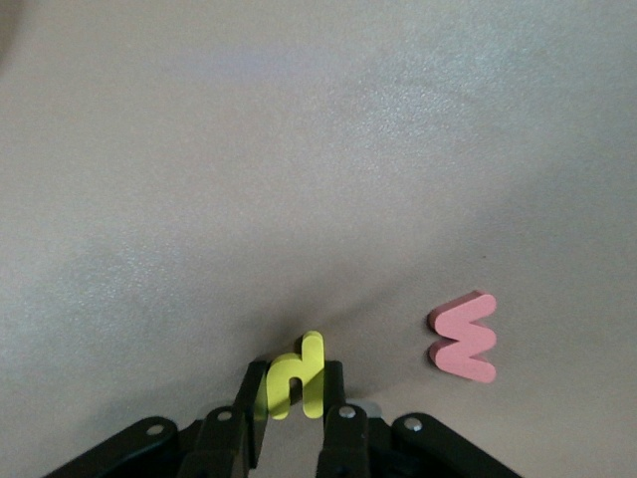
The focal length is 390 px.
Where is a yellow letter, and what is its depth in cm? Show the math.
Pixel: (306, 367)
Endpoints: (268, 374), (322, 374)
Size in the image = 322 - 268 = 54 px
Real size ≈ 2.1 cm
Distance from the camera = focal length * real size / size in the image = 390 * 2.1 / 54 = 15.2 cm
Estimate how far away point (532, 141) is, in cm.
14.9
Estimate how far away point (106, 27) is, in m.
0.143
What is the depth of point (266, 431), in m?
0.159
